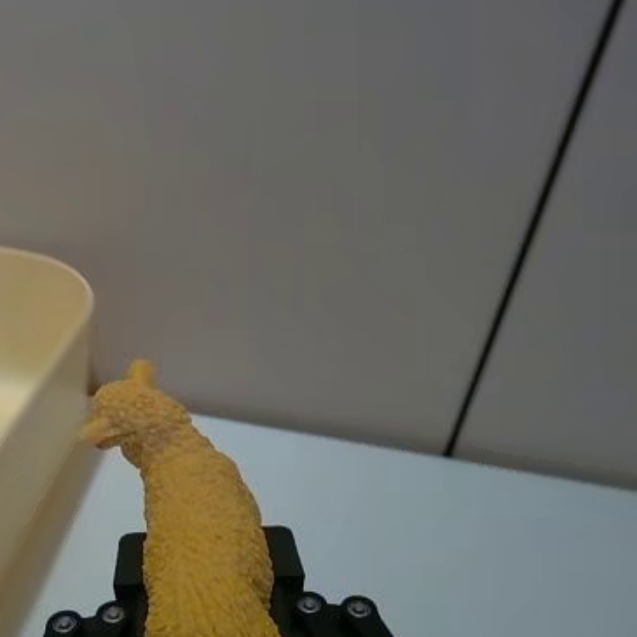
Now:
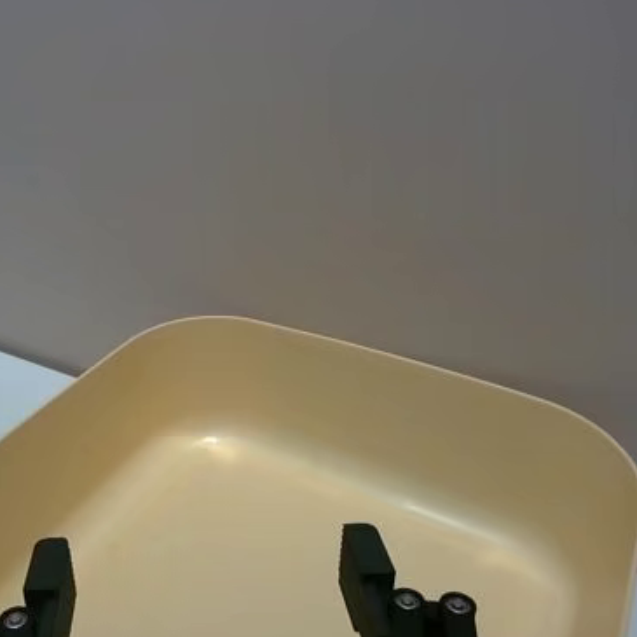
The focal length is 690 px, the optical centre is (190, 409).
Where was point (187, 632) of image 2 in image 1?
out of view
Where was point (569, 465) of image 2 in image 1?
[56, 310]
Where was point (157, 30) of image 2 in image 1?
out of view
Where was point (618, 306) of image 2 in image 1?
[56, 159]
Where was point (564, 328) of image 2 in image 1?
[27, 186]
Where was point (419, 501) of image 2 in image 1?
out of view
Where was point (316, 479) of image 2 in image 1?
out of view
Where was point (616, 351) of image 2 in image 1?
[68, 202]
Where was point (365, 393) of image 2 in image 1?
out of view
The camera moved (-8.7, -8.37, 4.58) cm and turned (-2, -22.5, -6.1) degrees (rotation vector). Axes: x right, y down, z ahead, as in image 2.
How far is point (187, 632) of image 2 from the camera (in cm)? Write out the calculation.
Match in image 1: out of view, so can't triangulate
Depth ≈ 31.6 cm
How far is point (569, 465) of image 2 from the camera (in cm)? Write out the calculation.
Match in image 1: (56, 310)
Lens distortion: small
With the camera's turn undone = (56, 310) rotated by (2, 22.5, 6.1) degrees = (343, 285)
Shift in x = 343 − 569 = -226 px
Pixels from centre = 343 − 190 = 153 px
Depth = (focal length × move right − pixels from centre × move ahead) ÷ shift = (690 × (-8.7) − 153 × 4.58) ÷ (-226) = (-6003 − 700.74) ÷ (-226) = -6703.74 ÷ (-226) = 29.7 cm
